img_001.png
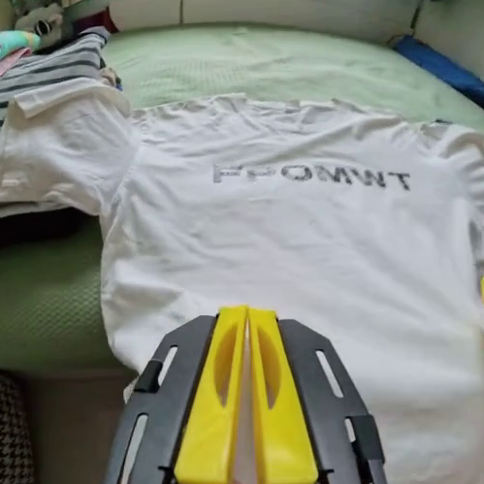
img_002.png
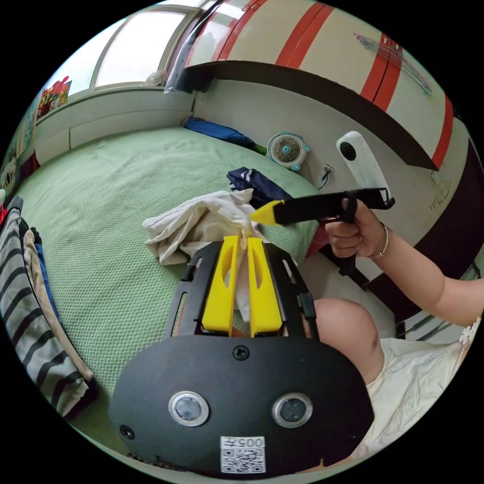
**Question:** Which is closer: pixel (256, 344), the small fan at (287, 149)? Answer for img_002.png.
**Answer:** pixel (256, 344)

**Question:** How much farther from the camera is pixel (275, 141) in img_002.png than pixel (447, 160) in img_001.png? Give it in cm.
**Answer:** 50.2 centimetres

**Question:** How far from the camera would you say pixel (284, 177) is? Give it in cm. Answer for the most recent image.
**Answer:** 83.2 centimetres

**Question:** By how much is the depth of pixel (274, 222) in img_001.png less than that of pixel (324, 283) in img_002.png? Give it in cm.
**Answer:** 86.7 centimetres

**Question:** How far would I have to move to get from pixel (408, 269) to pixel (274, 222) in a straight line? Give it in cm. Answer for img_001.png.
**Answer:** 18.4 centimetres

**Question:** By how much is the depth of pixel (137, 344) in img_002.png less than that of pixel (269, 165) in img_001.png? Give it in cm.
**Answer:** 26.9 centimetres

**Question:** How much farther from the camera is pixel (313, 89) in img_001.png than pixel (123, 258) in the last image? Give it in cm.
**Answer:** 40.0 centimetres

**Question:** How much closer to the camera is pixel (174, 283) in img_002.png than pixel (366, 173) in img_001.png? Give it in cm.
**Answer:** 16.7 centimetres

